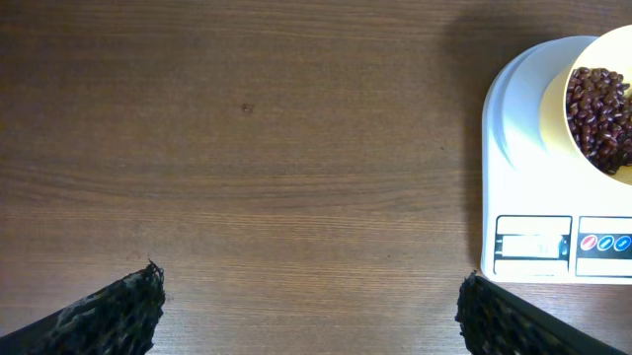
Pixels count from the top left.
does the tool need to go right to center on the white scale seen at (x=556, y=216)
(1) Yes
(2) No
1
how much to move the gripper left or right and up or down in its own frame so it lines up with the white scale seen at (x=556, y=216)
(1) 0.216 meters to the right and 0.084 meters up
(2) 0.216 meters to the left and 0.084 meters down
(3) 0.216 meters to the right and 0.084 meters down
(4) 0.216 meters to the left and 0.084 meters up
3
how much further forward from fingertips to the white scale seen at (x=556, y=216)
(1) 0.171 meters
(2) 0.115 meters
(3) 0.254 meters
1
